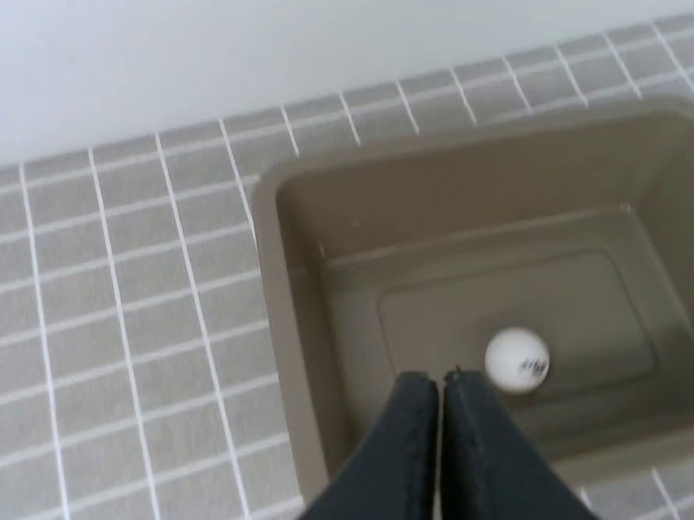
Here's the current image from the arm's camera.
**Question:** Turning the image 90 degrees counterclockwise, in which half would the ball land, top or bottom? Return JSON.
**Answer:** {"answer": "top"}

**Question:** A crop window starts centred on the image; to move it farther from the ball, should it slide left or right? Return JSON.
**Answer:** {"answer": "left"}

